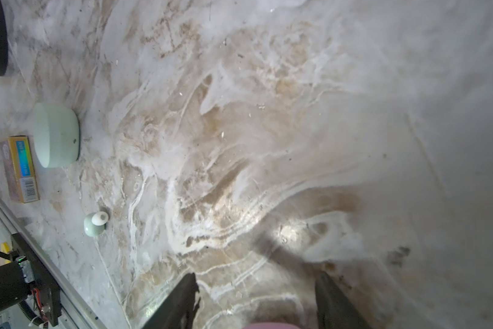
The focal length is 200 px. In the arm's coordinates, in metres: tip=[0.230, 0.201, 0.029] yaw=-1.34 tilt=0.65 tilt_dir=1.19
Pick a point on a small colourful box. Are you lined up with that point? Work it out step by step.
Small colourful box: pixel (16, 152)
Spot straight below the gripper: (271, 264)
Gap right in the picture ≈ -0.389 m
Gap up in the picture ≈ 0.048 m
Picture right, in the arm's axes = (cos(yaw), sin(yaw)) = (cos(-1.34), sin(-1.34)) = (0.229, -0.973)
Picture up, in the arm's axes = (-sin(yaw), cos(yaw)) = (0.973, 0.229)
Move = gap right × picture right + gap up × picture up = -0.389 × (0.229, -0.973) + 0.048 × (0.973, 0.229) = (-0.042, 0.389) m
New position = tip + move = (0.230, 0.201) + (-0.042, 0.389) = (0.188, 0.590) m
Length of the move = √((-0.042)² + 0.389²) = 0.391 m
Lined up (within 0.02 m)? 0.391 ≥ 0.02, so no
